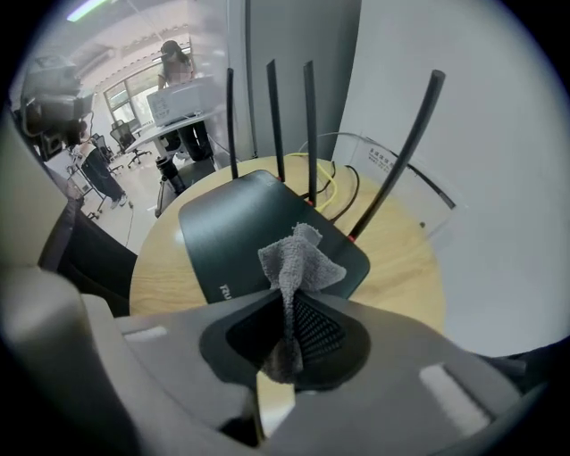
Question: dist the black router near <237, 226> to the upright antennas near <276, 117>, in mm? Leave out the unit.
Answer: 171

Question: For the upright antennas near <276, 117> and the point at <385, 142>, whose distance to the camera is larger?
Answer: point at <385, 142>

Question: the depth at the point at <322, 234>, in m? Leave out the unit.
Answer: 0.165

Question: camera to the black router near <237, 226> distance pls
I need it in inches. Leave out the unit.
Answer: 6.7

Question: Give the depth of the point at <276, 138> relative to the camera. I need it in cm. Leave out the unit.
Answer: 19.1

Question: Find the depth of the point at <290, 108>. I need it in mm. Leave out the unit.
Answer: 362

